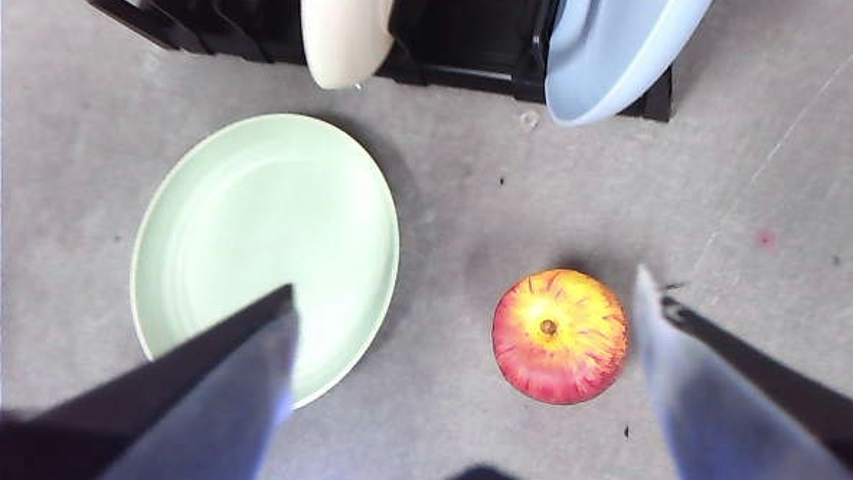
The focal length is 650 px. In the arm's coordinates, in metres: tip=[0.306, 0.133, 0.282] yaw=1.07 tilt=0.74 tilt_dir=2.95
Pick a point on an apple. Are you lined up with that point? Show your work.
Apple: pixel (562, 336)
Spot straight below the gripper: (578, 361)
Gap right in the picture ≈ -0.008 m
Gap up in the picture ≈ 0.012 m
Picture right, in the arm's axes = (cos(yaw), sin(yaw)) = (cos(1.07), sin(1.07)) = (0.480, 0.877)
Picture up, in the arm's axes = (-sin(yaw), cos(yaw)) = (-0.877, 0.480)
Move = gap right × picture right + gap up × picture up = -0.008 × (0.480, 0.877) + 0.012 × (-0.877, 0.480) = (-0.014, -0.001) m
Goal = tip + move = (0.306, 0.133) + (-0.014, -0.001) = (0.292, 0.132) m
Length of the move = √((-0.014)² + (-0.001)²) = 0.014 m
Lined up (within 0.02 m)? 0.014 < 0.02, so yes
